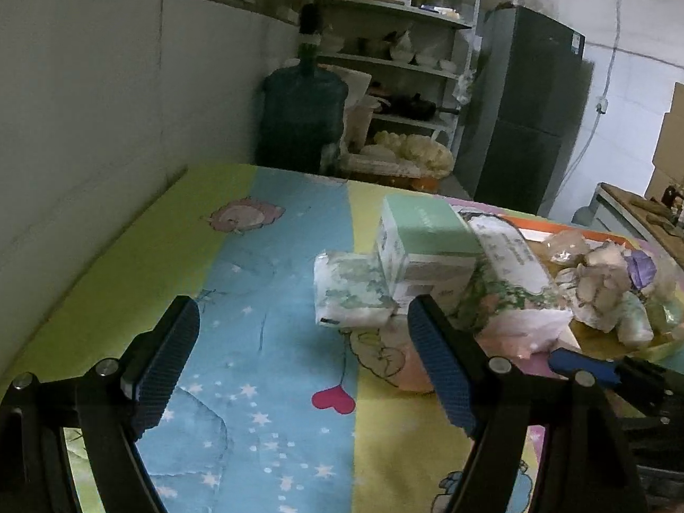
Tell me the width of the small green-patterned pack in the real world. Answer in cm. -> 5.5 centimeters
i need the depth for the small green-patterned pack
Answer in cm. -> 23.5 centimeters
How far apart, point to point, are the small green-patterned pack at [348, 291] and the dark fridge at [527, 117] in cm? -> 197.7 centimeters
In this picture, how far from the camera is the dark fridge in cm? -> 158.1 centimeters
